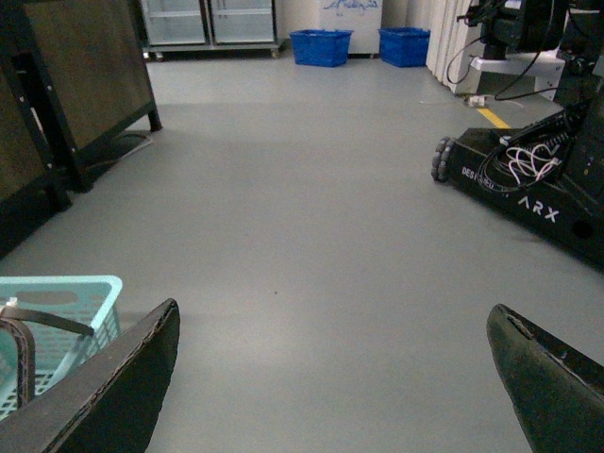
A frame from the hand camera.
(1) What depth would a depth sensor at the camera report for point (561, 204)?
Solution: approx. 92.1 centimetres
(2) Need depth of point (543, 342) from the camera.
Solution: approx. 8.1 centimetres
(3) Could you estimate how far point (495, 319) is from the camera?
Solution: approx. 9.6 centimetres
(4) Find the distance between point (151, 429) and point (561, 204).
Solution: approx. 108.0 centimetres
